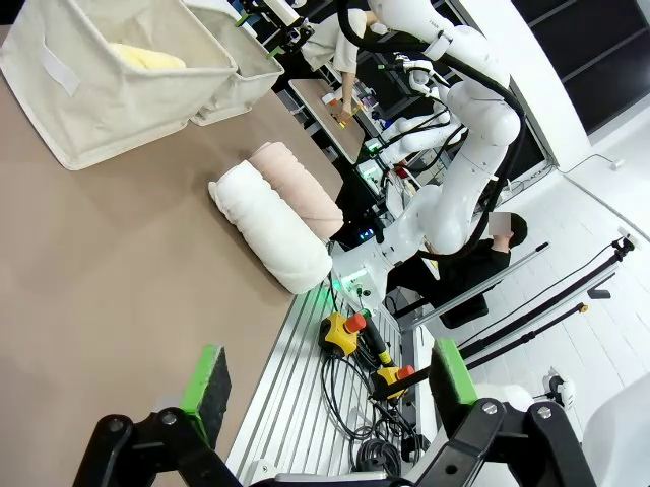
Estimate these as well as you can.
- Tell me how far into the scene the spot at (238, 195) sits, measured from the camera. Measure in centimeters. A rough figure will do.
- 48cm
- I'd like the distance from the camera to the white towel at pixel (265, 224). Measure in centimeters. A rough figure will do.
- 50cm
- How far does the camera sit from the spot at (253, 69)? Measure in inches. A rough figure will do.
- 31in
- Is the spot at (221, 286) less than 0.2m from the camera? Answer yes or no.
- No
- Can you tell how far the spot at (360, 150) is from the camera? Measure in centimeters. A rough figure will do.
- 231cm
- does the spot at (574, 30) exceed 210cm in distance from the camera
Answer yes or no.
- Yes
